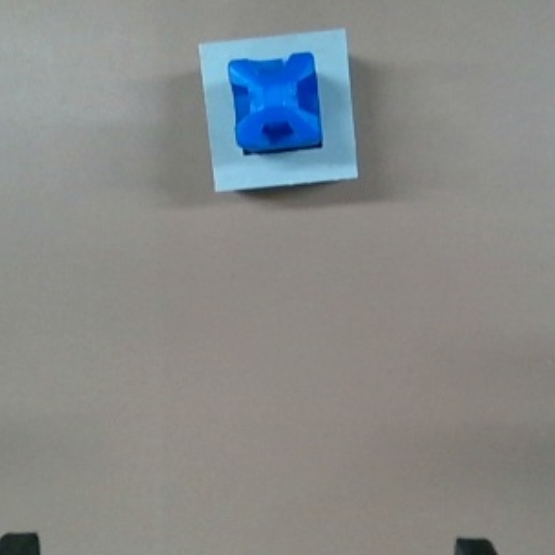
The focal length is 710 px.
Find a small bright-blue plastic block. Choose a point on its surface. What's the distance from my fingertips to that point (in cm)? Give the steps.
Where the fingertips would meet: at (260, 536), depth ≈ 15.5 cm
Small bright-blue plastic block: at (278, 97), depth ≈ 40.4 cm
Forward = object depth − fingertip depth = 40.4 − 15.5 = 24.9 cm
Right of the fingertips ≈ -0.5 cm
Down from the fingertips ≈ -16.7 cm
Total distance = √(forward² + right² + down²) = √(24.9² + (-0.5)² + (-16.7)²) = 30.0 cm
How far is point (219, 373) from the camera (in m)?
0.545
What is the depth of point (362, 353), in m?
0.542
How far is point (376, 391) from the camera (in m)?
0.547
